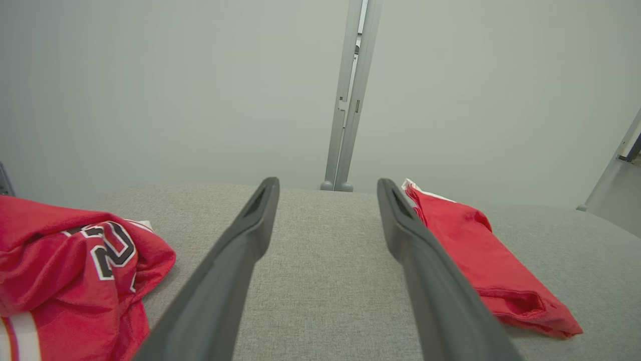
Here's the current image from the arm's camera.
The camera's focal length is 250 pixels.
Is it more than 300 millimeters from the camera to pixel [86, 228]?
No
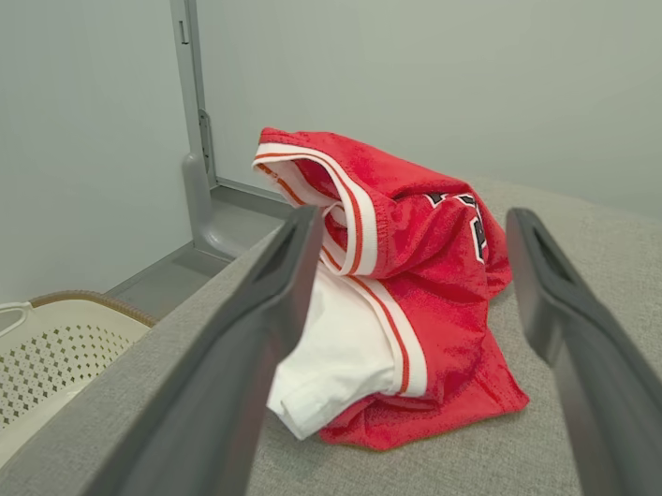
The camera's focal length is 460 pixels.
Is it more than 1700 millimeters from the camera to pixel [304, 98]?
No
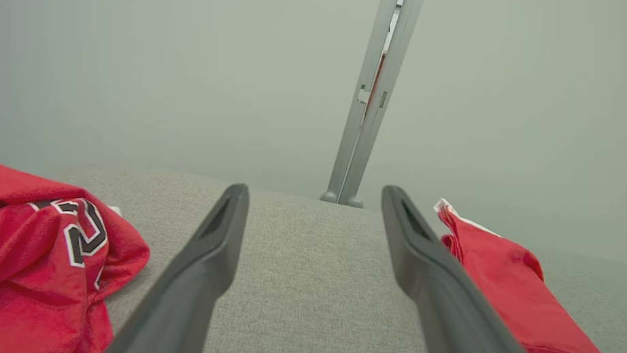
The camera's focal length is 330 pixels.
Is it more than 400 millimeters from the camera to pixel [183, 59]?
Yes
